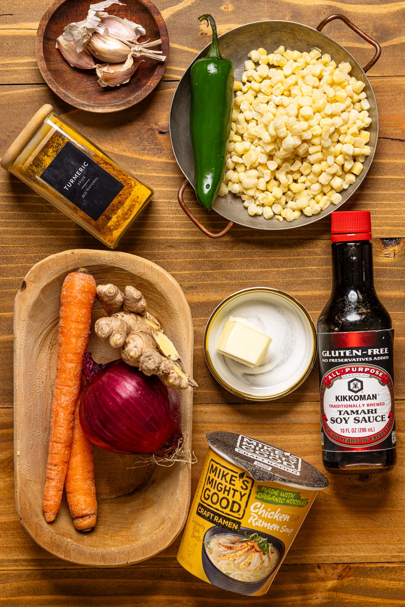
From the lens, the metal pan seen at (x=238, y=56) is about five hundred seven millimetres away.
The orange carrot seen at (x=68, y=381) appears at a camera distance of four hundred eighty millimetres.
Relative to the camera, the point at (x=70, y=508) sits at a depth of four hundred eighty-three millimetres.
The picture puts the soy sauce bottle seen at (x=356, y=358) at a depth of four hundred seventy millimetres.
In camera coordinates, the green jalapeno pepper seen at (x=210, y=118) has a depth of four hundred eighty-one millimetres.
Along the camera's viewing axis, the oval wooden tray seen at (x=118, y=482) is five hundred seven millimetres out.
